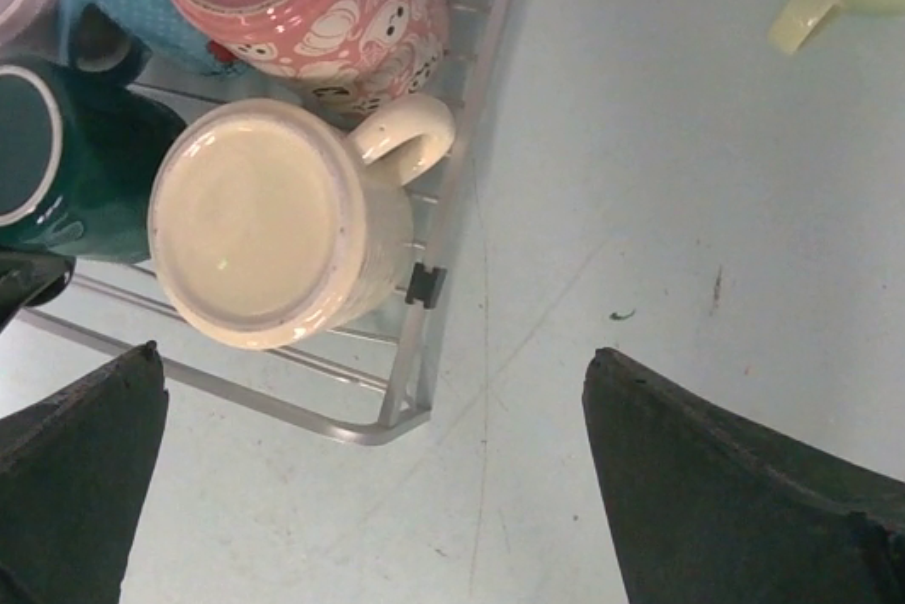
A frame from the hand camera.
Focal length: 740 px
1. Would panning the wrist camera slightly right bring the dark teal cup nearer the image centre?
No
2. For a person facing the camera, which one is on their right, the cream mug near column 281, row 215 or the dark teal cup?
The dark teal cup
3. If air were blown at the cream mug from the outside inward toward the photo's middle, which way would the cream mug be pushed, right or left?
Right
